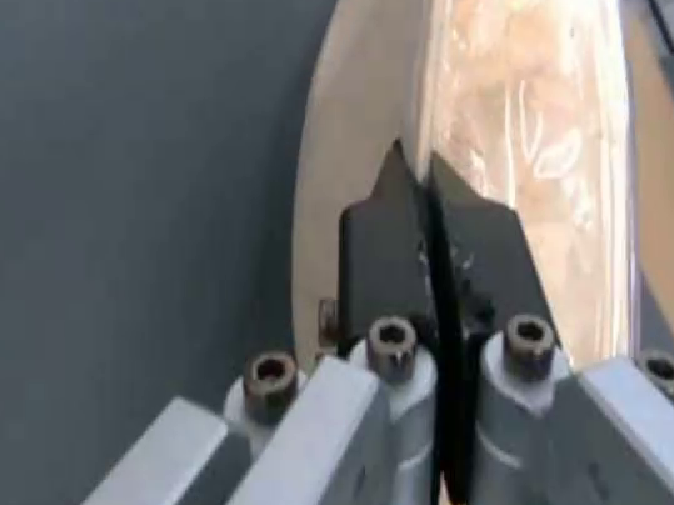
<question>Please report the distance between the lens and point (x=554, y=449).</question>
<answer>Approximately 9.1 cm</answer>
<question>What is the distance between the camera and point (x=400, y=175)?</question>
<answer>Approximately 13.5 cm</answer>
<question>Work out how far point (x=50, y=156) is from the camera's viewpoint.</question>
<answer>Approximately 17.6 cm</answer>
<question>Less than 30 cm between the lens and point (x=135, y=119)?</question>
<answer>Yes</answer>
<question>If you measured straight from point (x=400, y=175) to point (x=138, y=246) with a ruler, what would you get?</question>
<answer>Approximately 9.3 cm</answer>
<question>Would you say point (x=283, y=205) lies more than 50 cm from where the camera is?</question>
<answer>No</answer>
